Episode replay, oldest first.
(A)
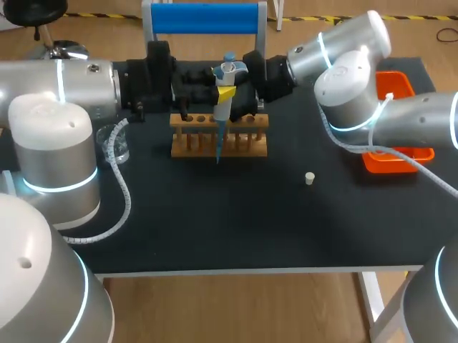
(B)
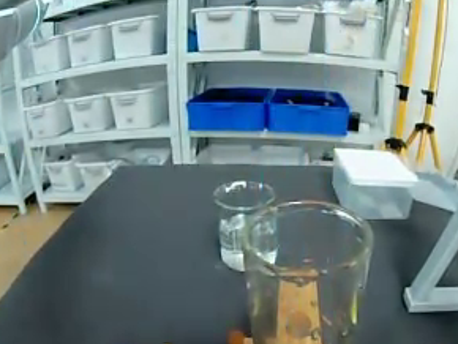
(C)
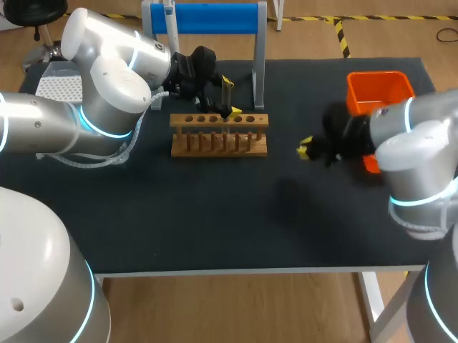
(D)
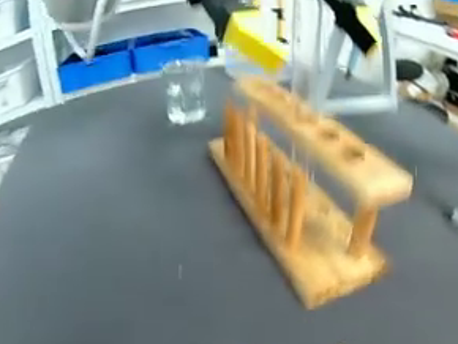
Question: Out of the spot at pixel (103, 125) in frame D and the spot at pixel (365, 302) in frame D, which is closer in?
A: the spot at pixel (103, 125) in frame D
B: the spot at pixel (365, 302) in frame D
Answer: B

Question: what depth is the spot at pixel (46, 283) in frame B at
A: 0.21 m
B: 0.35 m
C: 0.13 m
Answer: B

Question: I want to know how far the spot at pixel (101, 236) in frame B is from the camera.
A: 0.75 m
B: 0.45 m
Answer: B

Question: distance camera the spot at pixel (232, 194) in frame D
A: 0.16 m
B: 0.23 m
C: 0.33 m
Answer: C

